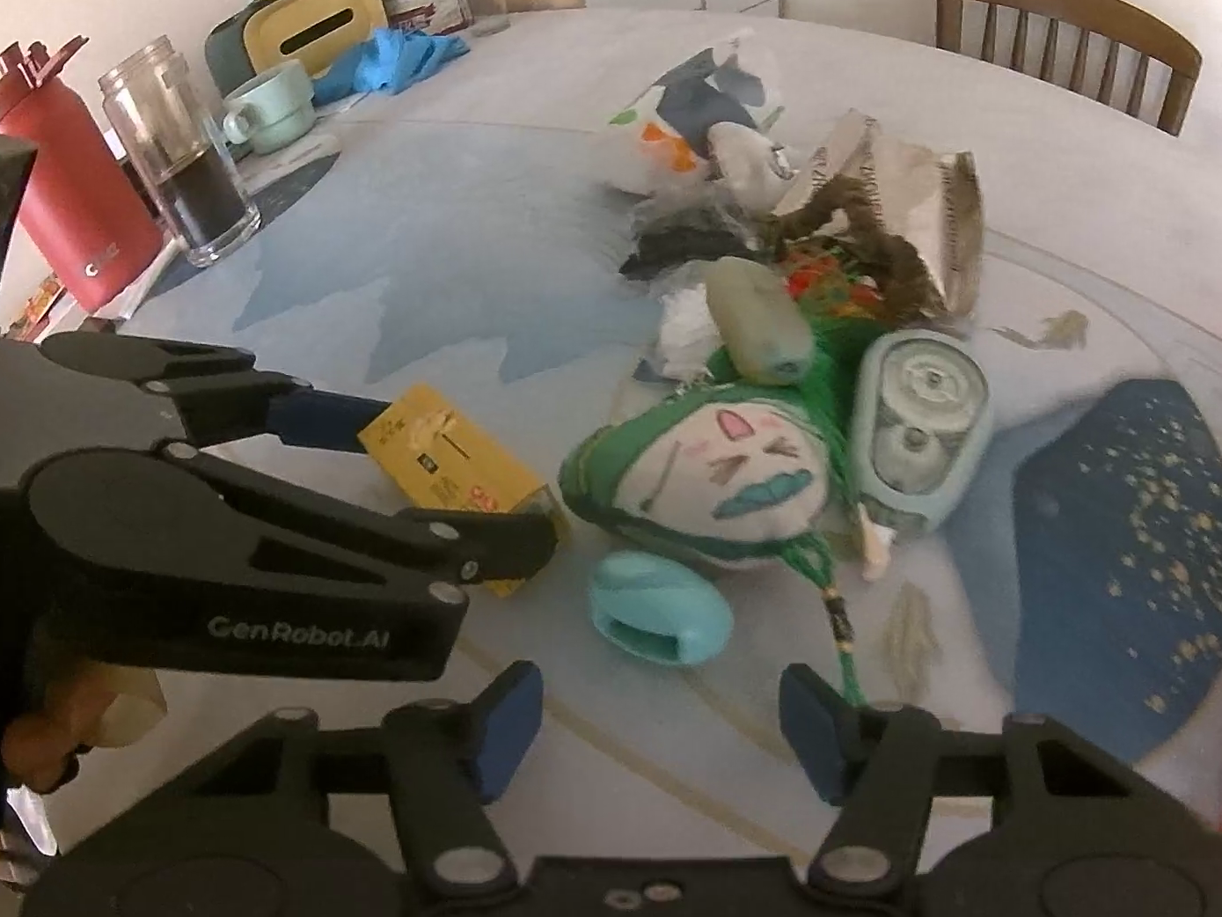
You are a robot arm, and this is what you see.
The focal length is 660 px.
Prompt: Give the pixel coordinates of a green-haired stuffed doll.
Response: <723, 487>

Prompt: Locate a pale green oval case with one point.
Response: <760, 325>

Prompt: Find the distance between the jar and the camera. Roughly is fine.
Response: Close to 30 centimetres.

